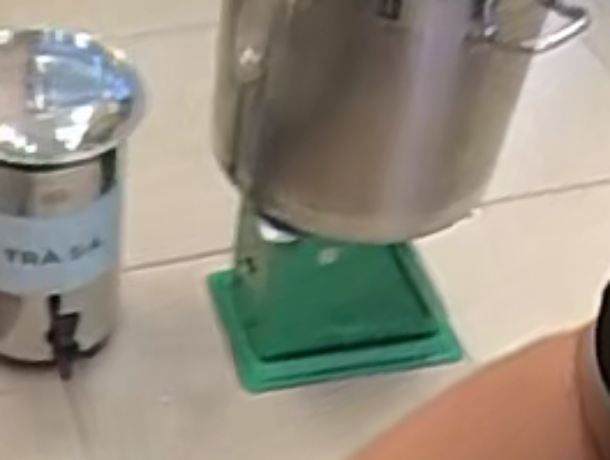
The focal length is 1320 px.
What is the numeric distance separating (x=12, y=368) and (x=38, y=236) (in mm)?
258

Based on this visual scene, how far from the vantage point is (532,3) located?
1471 mm

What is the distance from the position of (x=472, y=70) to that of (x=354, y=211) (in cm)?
26.5

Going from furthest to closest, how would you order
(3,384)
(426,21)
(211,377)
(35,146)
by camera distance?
1. (211,377)
2. (3,384)
3. (35,146)
4. (426,21)

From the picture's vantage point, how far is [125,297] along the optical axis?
195.1 cm

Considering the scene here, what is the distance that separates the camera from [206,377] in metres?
2.030

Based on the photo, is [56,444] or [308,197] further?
[56,444]

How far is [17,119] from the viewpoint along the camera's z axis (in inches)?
68.55

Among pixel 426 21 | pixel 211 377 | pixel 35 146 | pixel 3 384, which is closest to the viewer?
pixel 426 21

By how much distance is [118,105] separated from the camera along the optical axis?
1.749 metres

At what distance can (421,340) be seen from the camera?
196.4 centimetres

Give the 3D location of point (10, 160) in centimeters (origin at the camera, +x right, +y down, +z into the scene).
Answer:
(-36.6, -8.6, 162.0)

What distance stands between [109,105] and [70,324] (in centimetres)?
29.7

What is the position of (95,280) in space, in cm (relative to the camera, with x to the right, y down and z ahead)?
(-28.7, 7.0, 179.9)

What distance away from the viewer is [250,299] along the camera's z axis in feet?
6.219

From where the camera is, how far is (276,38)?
1.656 meters

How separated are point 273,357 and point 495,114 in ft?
1.733

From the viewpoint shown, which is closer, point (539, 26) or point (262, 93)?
point (539, 26)

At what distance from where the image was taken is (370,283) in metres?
1.907

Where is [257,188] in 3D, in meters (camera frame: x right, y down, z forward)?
(-0.062, -0.055, 1.736)

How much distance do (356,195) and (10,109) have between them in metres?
0.476

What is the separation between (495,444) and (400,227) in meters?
1.117

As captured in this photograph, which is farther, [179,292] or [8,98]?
[179,292]
